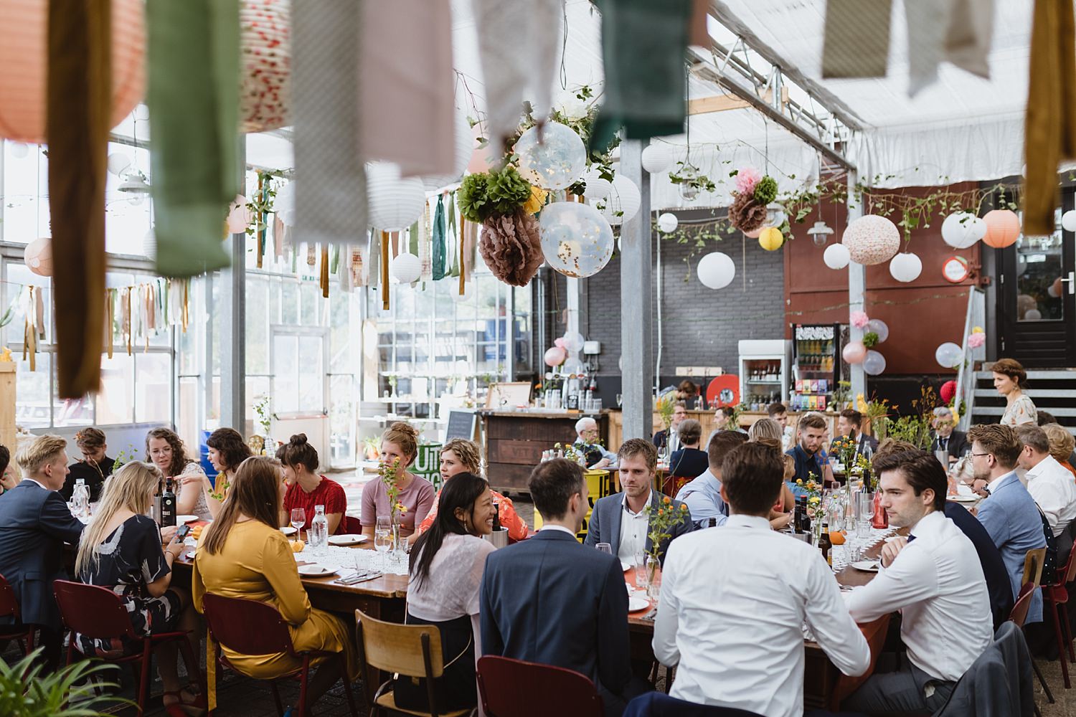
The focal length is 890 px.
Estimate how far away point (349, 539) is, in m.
4.910
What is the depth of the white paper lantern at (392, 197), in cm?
276.0
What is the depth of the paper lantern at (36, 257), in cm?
728.5
